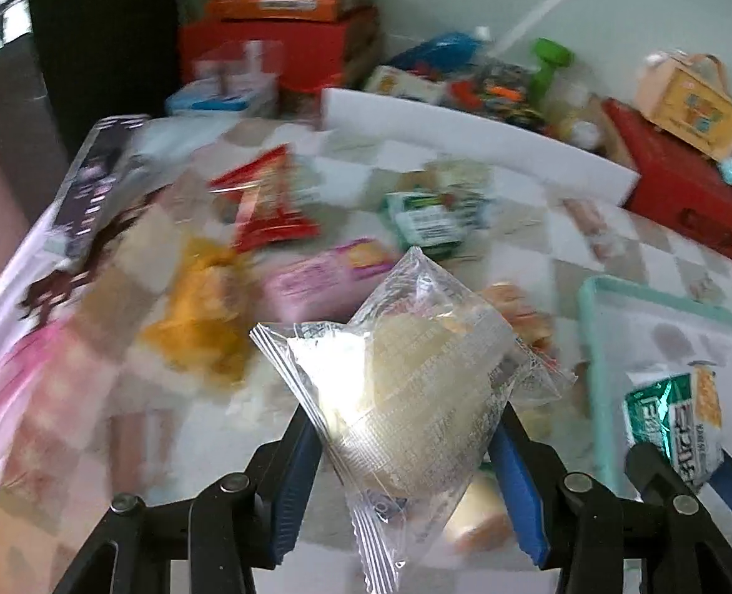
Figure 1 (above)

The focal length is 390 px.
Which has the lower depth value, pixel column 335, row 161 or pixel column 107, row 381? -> pixel column 107, row 381
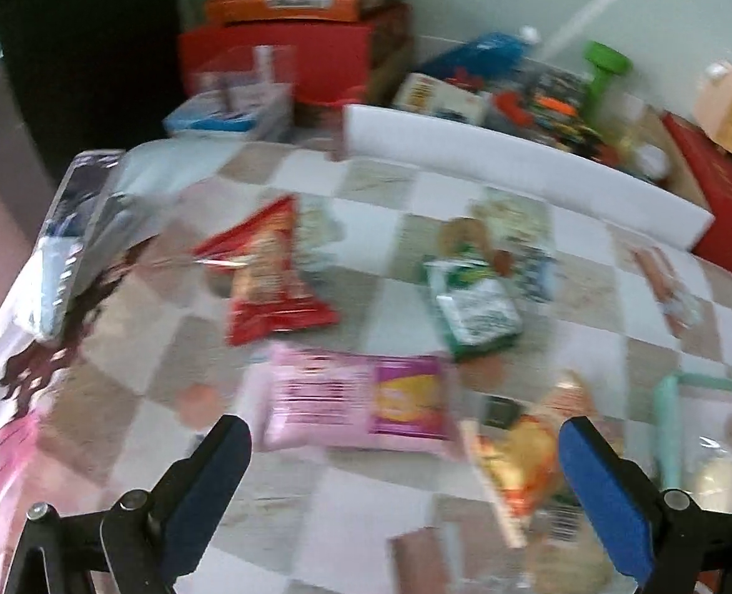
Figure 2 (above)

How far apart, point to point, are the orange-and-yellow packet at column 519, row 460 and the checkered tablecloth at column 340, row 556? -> 10.4 centimeters
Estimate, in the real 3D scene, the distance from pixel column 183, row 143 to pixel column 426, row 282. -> Roughly 33.8 centimeters.
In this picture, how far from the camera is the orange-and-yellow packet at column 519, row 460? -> Close to 15.4 centimeters.
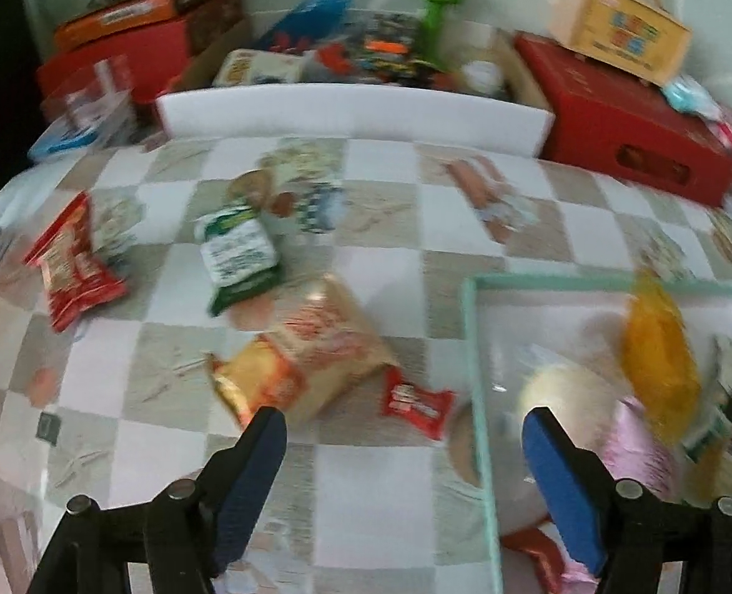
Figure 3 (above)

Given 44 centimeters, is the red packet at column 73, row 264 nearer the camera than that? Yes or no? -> Yes
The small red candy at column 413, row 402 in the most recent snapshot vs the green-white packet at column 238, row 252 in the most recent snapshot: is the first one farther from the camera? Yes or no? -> No
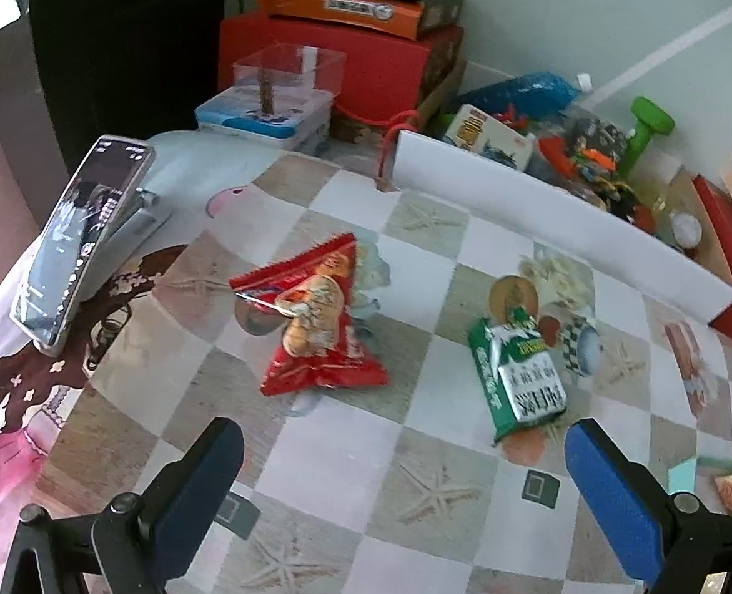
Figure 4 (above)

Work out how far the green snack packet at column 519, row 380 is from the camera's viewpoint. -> 20.7 centimeters or so.
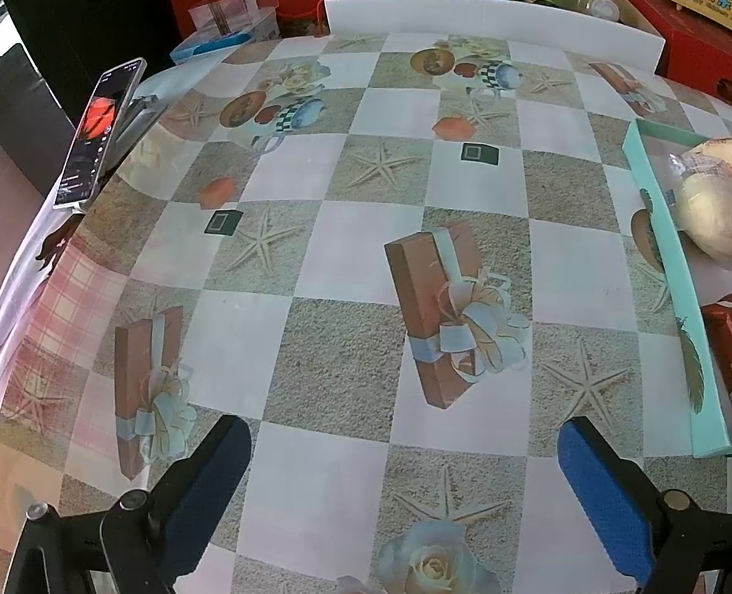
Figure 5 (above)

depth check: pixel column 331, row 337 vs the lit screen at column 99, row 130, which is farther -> The more distant is the lit screen at column 99, row 130.
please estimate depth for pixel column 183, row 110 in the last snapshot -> 29.4 centimeters, roughly.
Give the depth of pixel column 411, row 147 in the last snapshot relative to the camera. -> Estimated at 24.7 centimeters.
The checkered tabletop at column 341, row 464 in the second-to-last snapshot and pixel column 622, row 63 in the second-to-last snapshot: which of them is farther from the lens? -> Farther: pixel column 622, row 63 in the second-to-last snapshot
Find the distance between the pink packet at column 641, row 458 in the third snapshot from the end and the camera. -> Approximately 12.8 centimeters.
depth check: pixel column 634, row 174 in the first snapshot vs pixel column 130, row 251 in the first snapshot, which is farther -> It would be pixel column 634, row 174 in the first snapshot.
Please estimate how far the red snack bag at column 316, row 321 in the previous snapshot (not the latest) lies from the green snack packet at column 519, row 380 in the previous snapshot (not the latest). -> Roughly 12.1 centimeters in a straight line.
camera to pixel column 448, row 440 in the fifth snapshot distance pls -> 15.7 centimeters, roughly.
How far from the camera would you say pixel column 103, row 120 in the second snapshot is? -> Roughly 39.0 centimeters.
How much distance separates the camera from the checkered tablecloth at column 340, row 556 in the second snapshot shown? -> The depth is 16.4 centimeters.
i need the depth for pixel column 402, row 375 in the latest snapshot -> Estimated at 17.4 centimeters.
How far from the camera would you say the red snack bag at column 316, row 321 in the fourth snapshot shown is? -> Looks like 18.5 centimeters.
